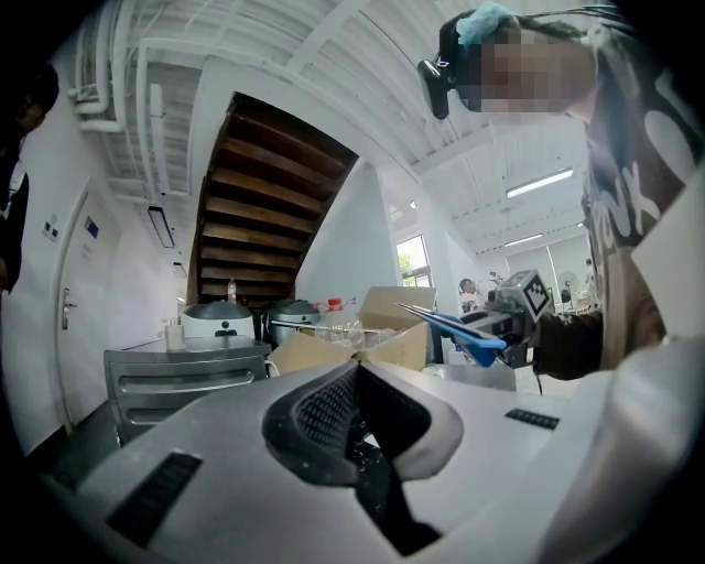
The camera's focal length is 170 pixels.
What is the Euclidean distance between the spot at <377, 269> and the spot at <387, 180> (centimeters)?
110.0 cm

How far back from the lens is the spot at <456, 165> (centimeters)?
173.0 cm

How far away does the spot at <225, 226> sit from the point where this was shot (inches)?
55.9 in

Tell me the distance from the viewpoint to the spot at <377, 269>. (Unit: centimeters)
144.0 cm

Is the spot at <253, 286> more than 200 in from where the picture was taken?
nope

